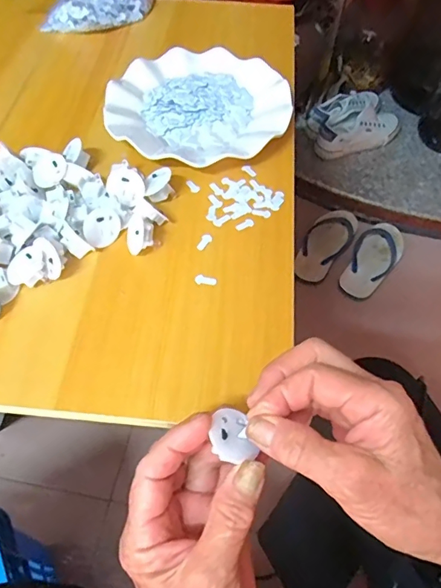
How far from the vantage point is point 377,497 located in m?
0.228

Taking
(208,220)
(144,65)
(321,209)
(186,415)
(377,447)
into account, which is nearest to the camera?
(377,447)

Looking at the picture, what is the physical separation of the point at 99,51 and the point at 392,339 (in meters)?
0.756

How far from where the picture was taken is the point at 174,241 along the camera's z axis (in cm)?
39.8

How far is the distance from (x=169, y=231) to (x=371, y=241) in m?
0.793

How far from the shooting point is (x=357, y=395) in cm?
24.6

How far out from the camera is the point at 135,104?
19.25 inches

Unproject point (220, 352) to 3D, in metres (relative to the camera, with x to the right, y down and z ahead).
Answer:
(0.000, 0.042, 0.341)

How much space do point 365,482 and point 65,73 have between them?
52.0 centimetres

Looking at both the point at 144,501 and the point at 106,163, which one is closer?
the point at 144,501

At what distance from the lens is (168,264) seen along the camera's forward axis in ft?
1.266

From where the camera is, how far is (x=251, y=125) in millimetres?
481

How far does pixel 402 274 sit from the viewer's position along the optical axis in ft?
3.461

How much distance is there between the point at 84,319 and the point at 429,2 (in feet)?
3.968

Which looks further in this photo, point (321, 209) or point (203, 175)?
point (321, 209)

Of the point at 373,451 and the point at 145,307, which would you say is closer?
the point at 373,451

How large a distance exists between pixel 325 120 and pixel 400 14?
0.330 meters

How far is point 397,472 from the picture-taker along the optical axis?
23.0cm

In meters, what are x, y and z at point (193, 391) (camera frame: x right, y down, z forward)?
(-0.019, 0.067, 0.322)

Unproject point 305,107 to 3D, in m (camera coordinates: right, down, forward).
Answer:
(0.232, -0.509, 1.288)

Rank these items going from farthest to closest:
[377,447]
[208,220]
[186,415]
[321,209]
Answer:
[321,209] → [208,220] → [186,415] → [377,447]

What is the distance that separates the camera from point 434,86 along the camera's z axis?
124.6cm

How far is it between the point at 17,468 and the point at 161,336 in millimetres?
617
